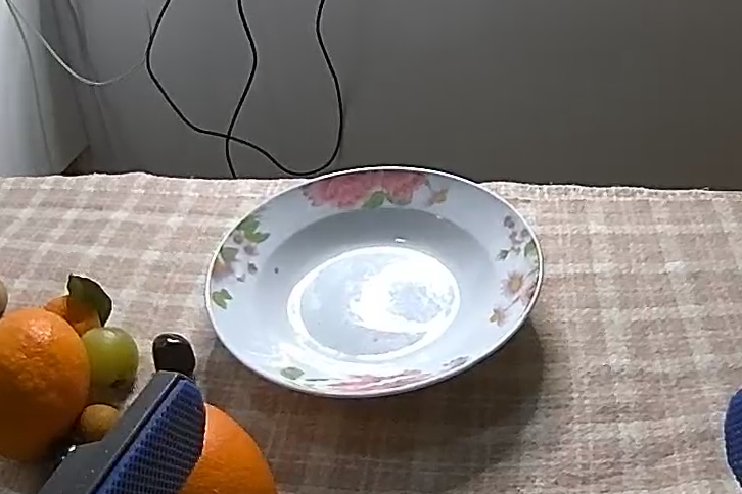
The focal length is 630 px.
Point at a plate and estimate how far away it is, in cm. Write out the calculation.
Pixel: (250, 262)
Edges: (207, 291), (543, 274)
Apparent span = sqrt((543 - 207)^2 + (291 - 274)^2) = 336 px
True span: about 17.5 cm
Distance from the camera = focal length * true span / apparent span = 630 * 17.5 / 336 = 32.8 cm
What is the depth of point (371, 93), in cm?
71.5
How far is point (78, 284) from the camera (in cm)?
29.9
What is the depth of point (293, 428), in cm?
27.9
